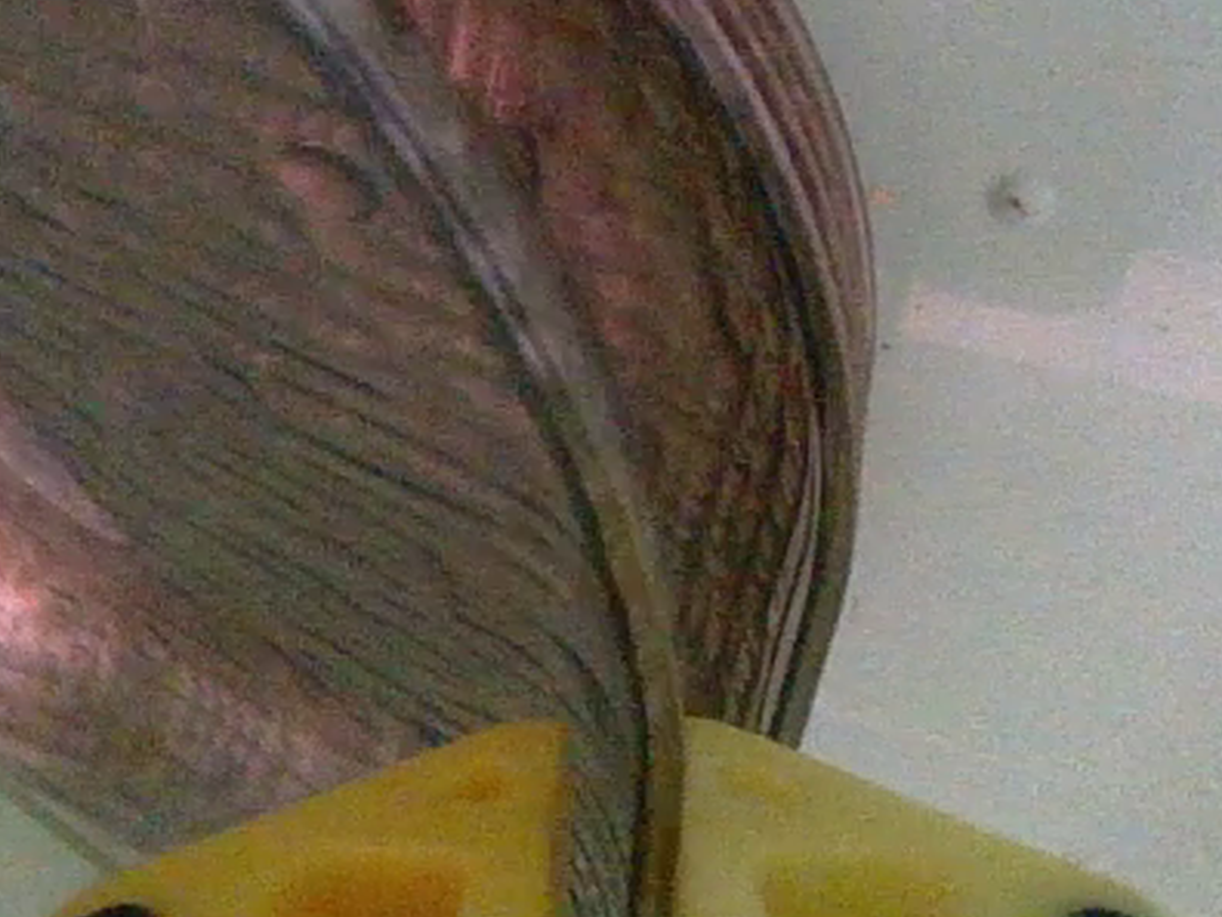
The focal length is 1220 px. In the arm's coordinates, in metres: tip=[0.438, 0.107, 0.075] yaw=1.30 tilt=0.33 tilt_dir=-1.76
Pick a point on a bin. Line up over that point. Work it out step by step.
Bin: pixel (1189, 504)
Going straight down, the gripper lands at: (703, 583)
Offset right in the image ≈ 0.045 m
Offset up in the image ≈ -0.001 m
Image right, in the arm's axes = (cos(yaw), sin(yaw)) = (cos(1.30), sin(1.30)) = (0.267, 0.964)
Image up, in the arm's axes = (-sin(yaw), cos(yaw)) = (-0.964, 0.267)
Move = offset right × image right + offset up × image up = 0.045 × (0.267, 0.964) + (-0.001) × (-0.964, 0.267) = (0.013, 0.043) m
Goal = tip + move = (0.438, 0.107) + (0.013, 0.043) = (0.451, 0.150) m
Length of the move = √(0.013² + 0.043²) = 0.045 m
Lined up already (within 0.02 m)? 0.045 ≥ 0.02, so no
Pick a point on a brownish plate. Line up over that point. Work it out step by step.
Brownish plate: pixel (174, 294)
Going straight down, the gripper lands at: (703, 583)
Offset right in the image ≈ -0.059 m
Offset up in the image ≈ 0.020 m
Image right, in the arm's axes = (cos(yaw), sin(yaw)) = (cos(1.30), sin(1.30)) = (0.267, 0.964)
Image up, in the arm's axes = (-sin(yaw), cos(yaw)) = (-0.964, 0.267)
Move = offset right × image right + offset up × image up = -0.059 × (0.267, 0.964) + 0.020 × (-0.964, 0.267) = (-0.035, -0.052) m
Goal = tip + move = (0.438, 0.107) + (-0.035, -0.052) = (0.403, 0.055) m
Length of the move = √((-0.035)² + (-0.052)²) = 0.063 m
Lined up already (within 0.02 m)? 0.063 ≥ 0.02, so no
